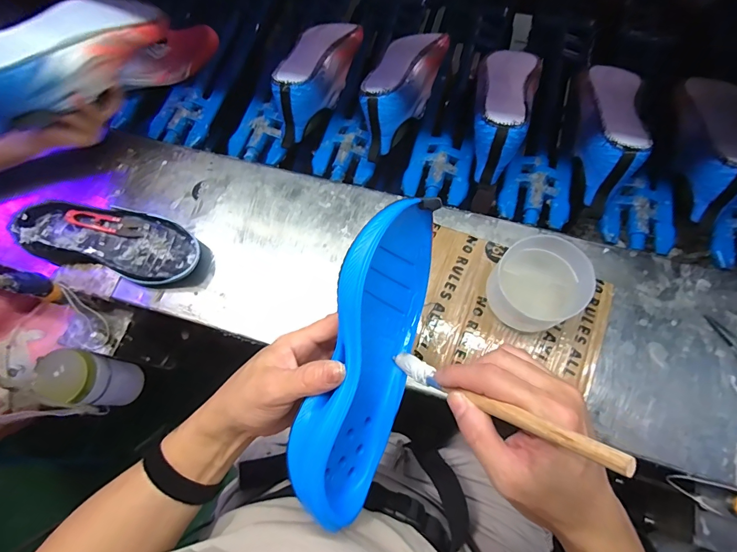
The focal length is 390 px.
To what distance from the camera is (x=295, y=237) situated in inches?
20.18

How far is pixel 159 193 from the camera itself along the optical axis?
548mm

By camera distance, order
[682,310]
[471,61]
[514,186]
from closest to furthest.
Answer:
[682,310]
[514,186]
[471,61]

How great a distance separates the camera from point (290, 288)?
1.620 feet

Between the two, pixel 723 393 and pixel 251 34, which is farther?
pixel 251 34

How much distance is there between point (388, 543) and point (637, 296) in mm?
393

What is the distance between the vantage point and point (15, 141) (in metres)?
0.495

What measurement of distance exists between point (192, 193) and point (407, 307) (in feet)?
1.233

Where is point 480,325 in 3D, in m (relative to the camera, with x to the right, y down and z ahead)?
(0.130, 0.058, 0.455)

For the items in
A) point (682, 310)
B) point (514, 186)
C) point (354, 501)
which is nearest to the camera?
point (354, 501)

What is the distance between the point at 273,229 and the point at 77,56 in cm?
30.4

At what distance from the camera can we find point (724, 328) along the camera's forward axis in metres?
0.454

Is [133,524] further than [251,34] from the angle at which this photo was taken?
No

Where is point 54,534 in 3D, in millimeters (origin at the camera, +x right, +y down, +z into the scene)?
(-271, 224, 331)

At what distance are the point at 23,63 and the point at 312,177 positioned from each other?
1.127 ft

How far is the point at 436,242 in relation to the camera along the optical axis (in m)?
0.490

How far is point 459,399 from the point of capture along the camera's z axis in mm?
265

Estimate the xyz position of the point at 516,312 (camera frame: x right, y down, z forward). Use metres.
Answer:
(0.151, 0.037, 0.400)

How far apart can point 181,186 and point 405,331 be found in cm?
40.2

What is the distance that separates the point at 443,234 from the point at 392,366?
0.715ft

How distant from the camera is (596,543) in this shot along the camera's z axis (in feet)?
0.788

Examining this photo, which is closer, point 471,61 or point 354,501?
point 354,501

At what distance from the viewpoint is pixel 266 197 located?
1.753 feet
